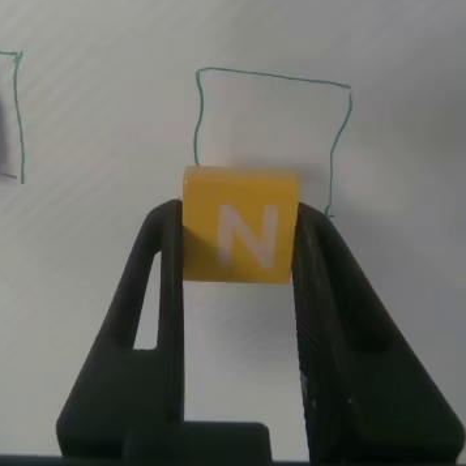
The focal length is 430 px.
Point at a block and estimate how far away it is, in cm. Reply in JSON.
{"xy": [238, 200], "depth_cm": 11.6}
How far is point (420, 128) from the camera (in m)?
0.139
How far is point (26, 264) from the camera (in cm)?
16.8
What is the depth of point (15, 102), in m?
0.143
